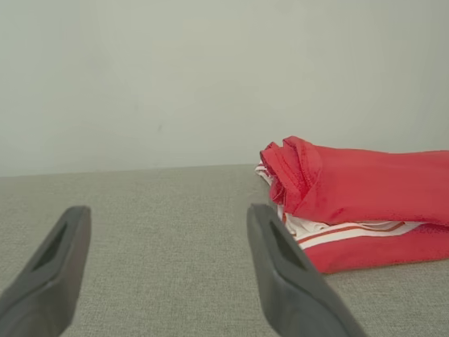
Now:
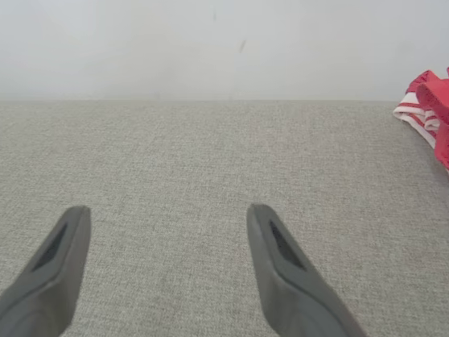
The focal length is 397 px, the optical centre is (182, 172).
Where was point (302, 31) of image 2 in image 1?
[203, 115]
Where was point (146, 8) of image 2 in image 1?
[85, 102]
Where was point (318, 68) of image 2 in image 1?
[218, 141]
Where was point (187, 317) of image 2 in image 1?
[109, 298]
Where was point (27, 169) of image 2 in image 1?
out of view
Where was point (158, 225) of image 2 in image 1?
[92, 251]
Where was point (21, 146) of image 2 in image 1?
out of view
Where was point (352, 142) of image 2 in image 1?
[225, 191]
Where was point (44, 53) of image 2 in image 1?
[1, 138]
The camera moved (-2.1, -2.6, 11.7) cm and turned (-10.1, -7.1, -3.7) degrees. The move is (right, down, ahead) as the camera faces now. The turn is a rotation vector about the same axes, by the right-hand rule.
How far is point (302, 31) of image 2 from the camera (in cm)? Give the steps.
Match in image 1: (203, 115)
Lens distortion: small
With the camera's turn undone = (203, 115) rotated by (10.1, 7.1, 3.7) degrees = (261, 43)
Disparity in x = 261 - 302 = -41 px
Pixels from centre = 261 - 182 = 79 px
Depth = (focal length × move right - pixels from centre × move ahead) / disparity = (397 × (-2.1) - 79 × 11.7) / (-41) = (-833.7 - 924.3) / (-41) = -1758 / (-41) = 42.9 cm
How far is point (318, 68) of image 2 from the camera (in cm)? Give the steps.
Match in image 1: (218, 141)
Lens distortion: small
With the camera's turn undone = (218, 141) rotated by (10.1, 7.1, 3.7) degrees = (275, 72)
Disparity in x = 275 - 318 = -43 px
Pixels from centre = 275 - 182 = 93 px
Depth = (focal length × move right - pixels from centre × move ahead) / disparity = (397 × (-2.1) - 93 × 11.7) / (-43) = (-833.7 - 1088.1) / (-43) = -1921.8 / (-43) = 44.7 cm
